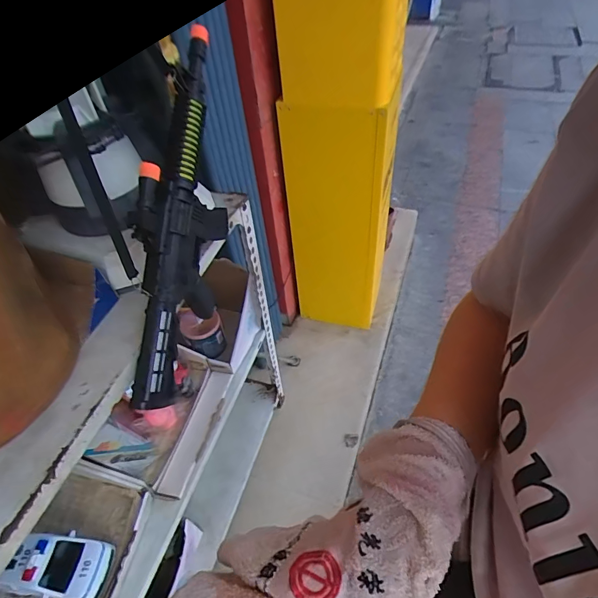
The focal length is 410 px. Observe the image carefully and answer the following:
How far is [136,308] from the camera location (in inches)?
21.24

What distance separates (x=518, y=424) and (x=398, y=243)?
1551 millimetres

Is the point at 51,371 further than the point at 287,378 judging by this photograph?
No

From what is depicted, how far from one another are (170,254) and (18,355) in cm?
18.7

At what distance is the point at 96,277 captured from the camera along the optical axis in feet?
1.665

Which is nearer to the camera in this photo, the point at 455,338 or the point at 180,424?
the point at 455,338

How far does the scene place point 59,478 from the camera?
1.338ft

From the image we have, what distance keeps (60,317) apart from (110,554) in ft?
1.258

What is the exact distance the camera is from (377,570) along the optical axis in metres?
0.200

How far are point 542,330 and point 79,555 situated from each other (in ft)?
2.271

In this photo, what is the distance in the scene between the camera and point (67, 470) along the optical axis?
16.34 inches

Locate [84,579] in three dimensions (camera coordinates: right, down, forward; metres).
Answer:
(-0.306, 0.401, 0.580)

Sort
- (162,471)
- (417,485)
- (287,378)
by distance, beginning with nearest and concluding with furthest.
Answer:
(417,485), (162,471), (287,378)

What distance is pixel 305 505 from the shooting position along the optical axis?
103.5cm

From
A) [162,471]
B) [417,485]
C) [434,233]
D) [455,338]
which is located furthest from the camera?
[434,233]

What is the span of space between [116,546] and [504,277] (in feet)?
2.234

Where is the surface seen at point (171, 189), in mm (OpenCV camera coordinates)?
(-152, -131, 483)

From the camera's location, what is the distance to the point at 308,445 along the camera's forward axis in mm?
1150

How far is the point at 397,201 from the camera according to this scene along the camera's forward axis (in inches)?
88.49

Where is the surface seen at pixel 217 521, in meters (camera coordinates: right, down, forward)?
(-0.195, 0.530, 0.963)

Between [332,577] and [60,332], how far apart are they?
0.407 m

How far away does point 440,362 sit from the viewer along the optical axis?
0.341 m

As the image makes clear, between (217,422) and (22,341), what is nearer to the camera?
(22,341)
